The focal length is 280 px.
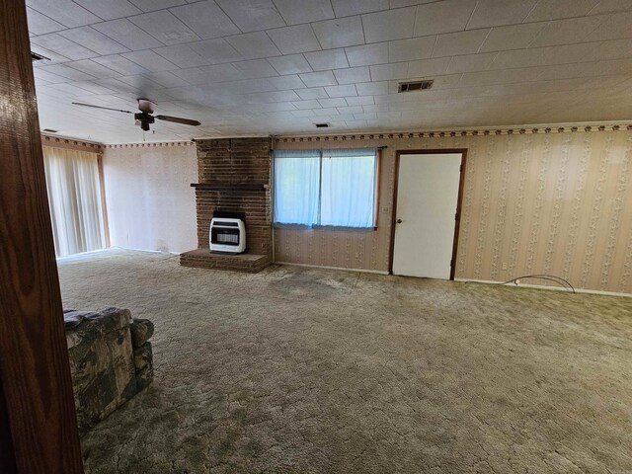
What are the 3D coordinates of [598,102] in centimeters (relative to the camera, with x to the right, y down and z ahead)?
(293, -140, 289)

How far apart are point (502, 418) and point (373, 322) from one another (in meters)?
1.38

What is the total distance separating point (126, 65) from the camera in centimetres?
226

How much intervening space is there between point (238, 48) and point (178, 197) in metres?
4.51

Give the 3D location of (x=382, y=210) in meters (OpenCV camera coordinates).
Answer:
(1.11, -0.44, 4.64)

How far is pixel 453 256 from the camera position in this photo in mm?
4418

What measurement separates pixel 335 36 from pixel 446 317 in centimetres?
291

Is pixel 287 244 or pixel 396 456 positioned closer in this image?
pixel 396 456

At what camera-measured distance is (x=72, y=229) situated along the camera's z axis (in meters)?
5.68

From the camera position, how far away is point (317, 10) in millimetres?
1564

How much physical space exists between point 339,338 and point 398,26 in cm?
247

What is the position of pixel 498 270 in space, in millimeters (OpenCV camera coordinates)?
(2789, 506, 4266)

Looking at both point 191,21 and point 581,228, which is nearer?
point 191,21

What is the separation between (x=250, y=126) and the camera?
4328 millimetres

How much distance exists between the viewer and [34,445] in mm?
457

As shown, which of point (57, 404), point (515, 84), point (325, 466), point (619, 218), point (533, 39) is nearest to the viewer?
point (57, 404)

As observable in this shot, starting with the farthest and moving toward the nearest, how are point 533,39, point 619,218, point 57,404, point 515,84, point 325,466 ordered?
point 619,218
point 515,84
point 533,39
point 325,466
point 57,404

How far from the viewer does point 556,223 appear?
3975 mm

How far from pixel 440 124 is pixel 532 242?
219cm

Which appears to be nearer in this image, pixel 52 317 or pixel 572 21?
pixel 52 317

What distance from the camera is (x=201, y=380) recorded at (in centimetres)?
204

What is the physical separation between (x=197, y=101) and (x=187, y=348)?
2.57 metres

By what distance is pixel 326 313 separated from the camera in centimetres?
320
